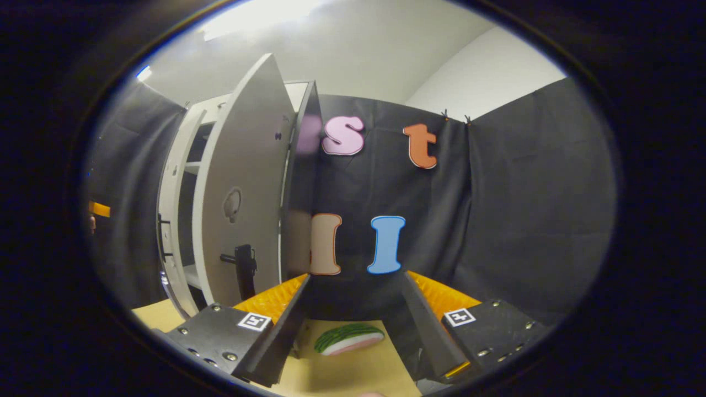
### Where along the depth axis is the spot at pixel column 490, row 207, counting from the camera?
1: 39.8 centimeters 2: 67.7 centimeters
2

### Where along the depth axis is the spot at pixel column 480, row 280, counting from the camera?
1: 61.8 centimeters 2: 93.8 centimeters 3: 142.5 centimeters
1

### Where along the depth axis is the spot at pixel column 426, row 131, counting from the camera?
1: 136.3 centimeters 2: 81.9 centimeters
2

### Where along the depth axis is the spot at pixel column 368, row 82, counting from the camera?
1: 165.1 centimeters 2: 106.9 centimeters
1

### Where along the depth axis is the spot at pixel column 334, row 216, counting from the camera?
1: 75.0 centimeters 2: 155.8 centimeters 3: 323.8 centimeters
1

